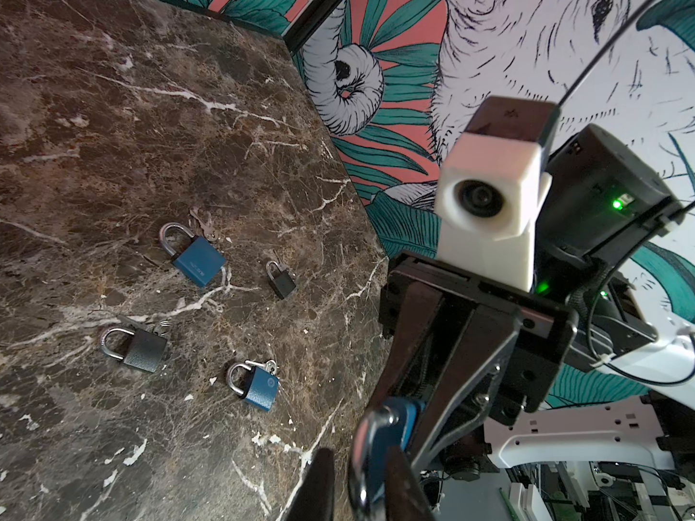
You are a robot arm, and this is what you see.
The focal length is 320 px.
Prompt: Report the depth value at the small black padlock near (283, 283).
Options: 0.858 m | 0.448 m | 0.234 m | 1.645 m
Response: 0.448 m

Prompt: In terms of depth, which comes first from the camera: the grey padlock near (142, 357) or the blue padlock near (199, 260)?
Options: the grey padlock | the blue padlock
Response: the grey padlock

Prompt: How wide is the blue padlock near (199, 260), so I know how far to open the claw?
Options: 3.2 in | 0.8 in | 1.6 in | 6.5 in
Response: 1.6 in

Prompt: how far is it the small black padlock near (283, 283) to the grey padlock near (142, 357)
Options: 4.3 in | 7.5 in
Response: 7.5 in

